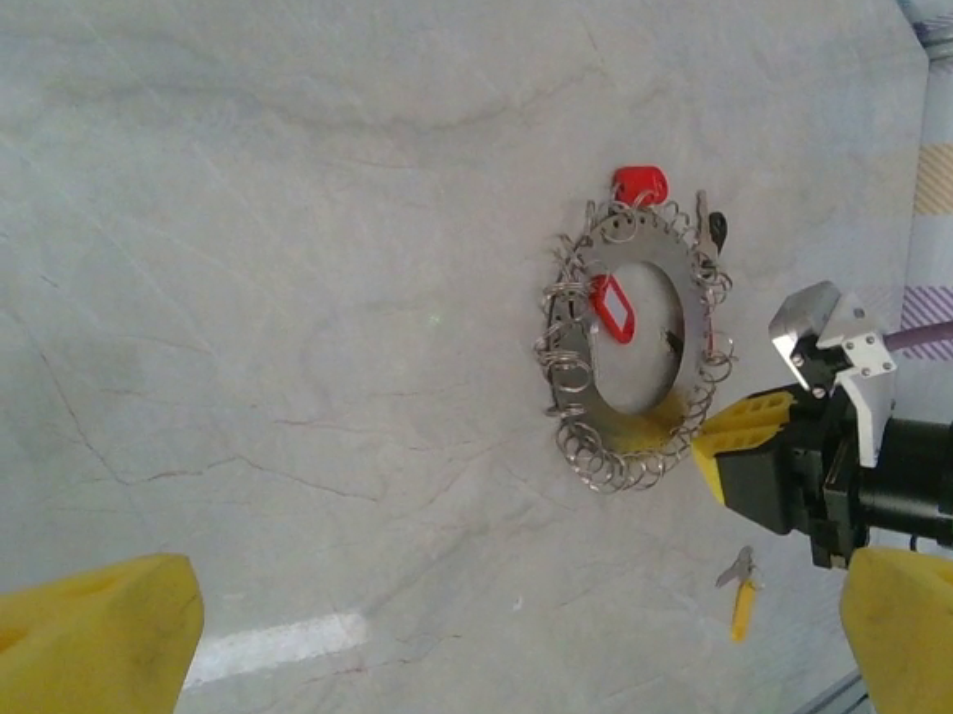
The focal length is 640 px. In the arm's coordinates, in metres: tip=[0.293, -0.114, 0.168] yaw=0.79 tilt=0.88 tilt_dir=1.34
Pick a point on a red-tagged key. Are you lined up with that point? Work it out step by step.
Red-tagged key: at (612, 306)
Going straight down, the gripper lands at: (168, 444)
Offset right in the image ≈ 0.222 m
Offset up in the image ≈ 0.044 m
Image right, in the arm's axes = (cos(yaw), sin(yaw)) = (cos(0.79), sin(0.79)) = (0.704, 0.710)
Image up, in the arm's axes = (-sin(yaw), cos(yaw)) = (-0.710, 0.704)
Move = offset right * image right + offset up * image up = 0.222 * (0.704, 0.710) + 0.044 * (-0.710, 0.704) = (0.125, 0.189) m
New position = tip + move = (0.293, -0.114) + (0.125, 0.189) = (0.418, 0.075) m
Length of the move = sqrt(0.125^2 + 0.189^2) = 0.227 m
Lined up (within 0.02 m)? 0.227 >= 0.02, so no
